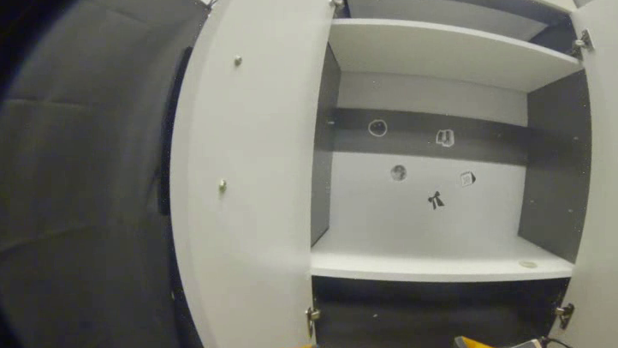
viewer distance to the spot at (193, 129) ... 15cm
the spot at (306, 123) range from camera ... 36cm
Distance (the spot at (306, 123), the spot at (229, 335)) ... 29cm
the spot at (306, 233) distance from viewpoint ... 37cm
depth offset the spot at (451, 147) relative to the spot at (229, 335) ... 39cm
